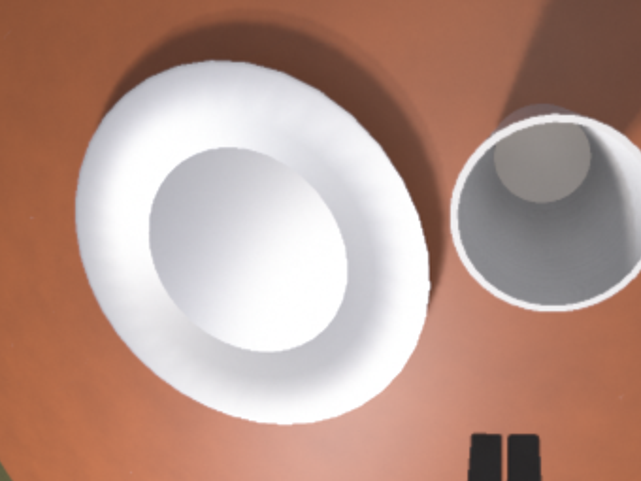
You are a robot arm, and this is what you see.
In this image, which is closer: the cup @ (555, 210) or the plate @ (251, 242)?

the cup

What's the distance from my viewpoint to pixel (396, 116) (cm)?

30.9 cm

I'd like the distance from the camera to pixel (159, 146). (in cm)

35.5 cm

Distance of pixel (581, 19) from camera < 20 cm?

no

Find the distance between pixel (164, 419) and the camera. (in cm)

48.6 cm

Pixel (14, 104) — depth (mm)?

393 mm

